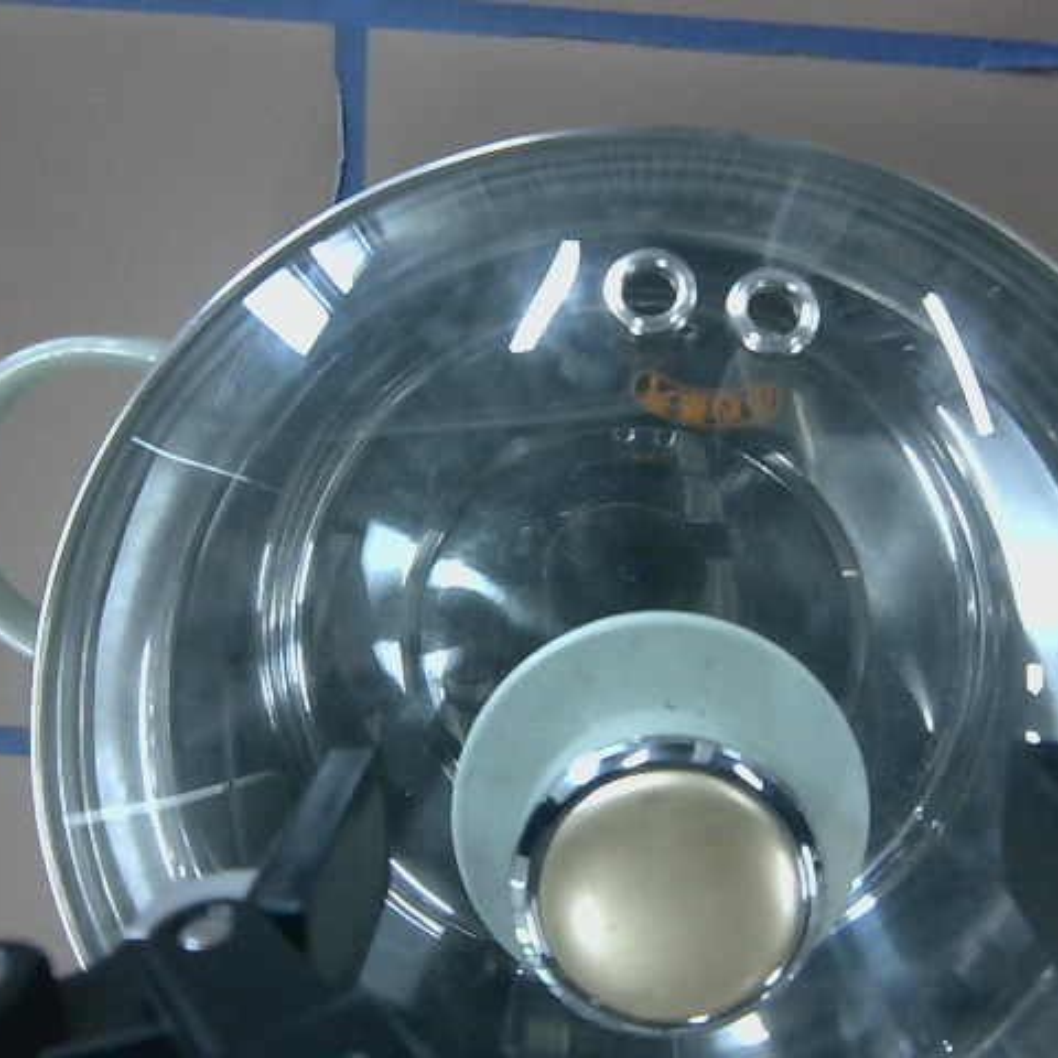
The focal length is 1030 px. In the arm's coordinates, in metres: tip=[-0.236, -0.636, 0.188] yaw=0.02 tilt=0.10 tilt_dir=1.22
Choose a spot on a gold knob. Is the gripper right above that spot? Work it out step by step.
Gold knob: pixel (666, 884)
Spot straight below the gripper: (691, 775)
Gap right in the picture ≈ -0.005 m
Gap up in the picture ≈ -0.008 m
Picture right, in the arm's axes = (cos(yaw), sin(yaw)) = (cos(0.02), sin(0.02)) = (1.000, 0.020)
Picture up, in the arm's axes = (-sin(yaw), cos(yaw)) = (-0.020, 1.000)
Move = gap right * picture right + gap up * picture up = -0.005 * (1.000, 0.020) + (-0.008) * (-0.020, 1.000) = (-0.005, -0.008) m
Goal = tip + move = (-0.236, -0.636) + (-0.005, -0.008) = (-0.241, -0.644) m
Distance to move = sqrt((-0.005)^2 + (-0.008)^2) = 0.009 m
Lined up (within 0.02 m)? 0.009 < 0.02, so yes
